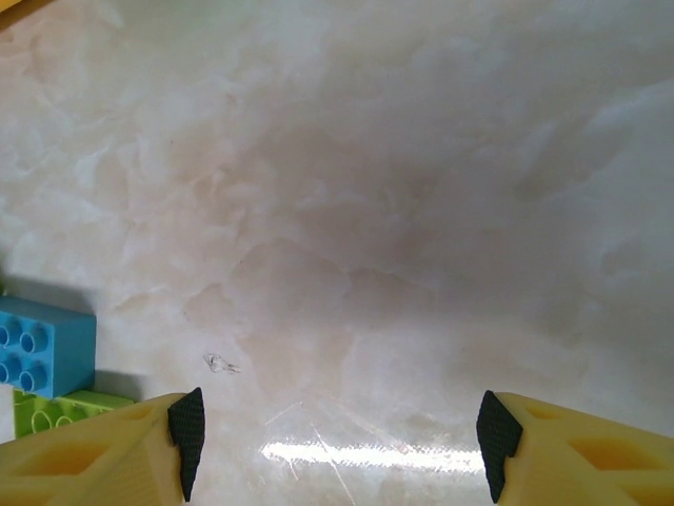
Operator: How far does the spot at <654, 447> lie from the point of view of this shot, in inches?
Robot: about 2.6 inches
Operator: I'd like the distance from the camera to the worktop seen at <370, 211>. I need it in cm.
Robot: about 13.3 centimetres
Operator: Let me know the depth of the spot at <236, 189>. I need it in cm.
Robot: about 15.1 centimetres
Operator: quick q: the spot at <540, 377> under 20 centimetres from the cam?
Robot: yes
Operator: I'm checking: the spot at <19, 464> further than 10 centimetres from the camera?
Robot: no
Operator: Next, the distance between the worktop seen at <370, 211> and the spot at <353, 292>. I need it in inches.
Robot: about 1.1 inches
